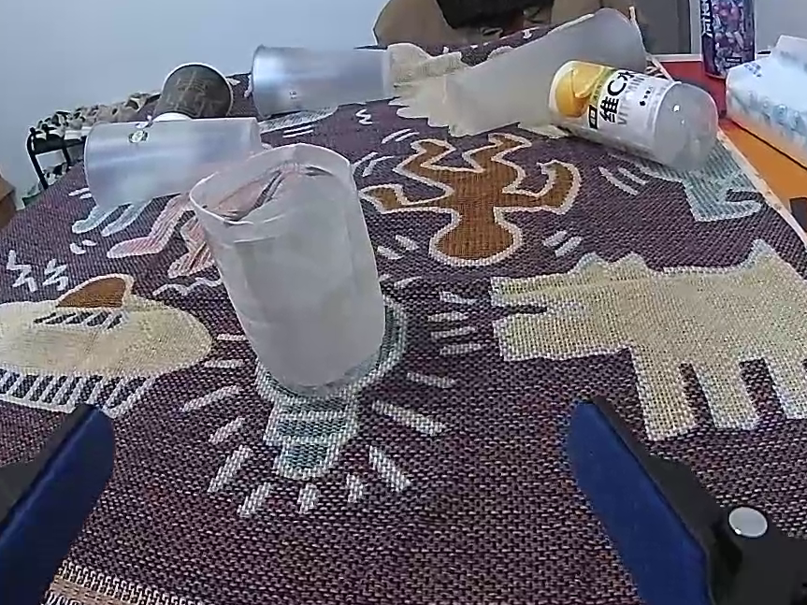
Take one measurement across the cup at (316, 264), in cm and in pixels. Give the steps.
Actual size ≈ 6.4 cm
Opposite edges: (231, 301), (370, 242)
Apparent size = √((370 - 231)² + (301 - 242)²) = 151 px
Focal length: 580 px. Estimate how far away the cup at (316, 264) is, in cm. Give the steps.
Distance = focal length · actual size / apparent size = 580 · 6.4 / 151 = 24.6 cm
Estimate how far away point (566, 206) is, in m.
0.364
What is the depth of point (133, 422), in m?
0.279
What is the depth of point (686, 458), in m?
0.185
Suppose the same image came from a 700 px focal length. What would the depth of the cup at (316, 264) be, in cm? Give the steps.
Distance = focal length · actual size / apparent size = 700 · 6.4 / 151 = 29.7 cm
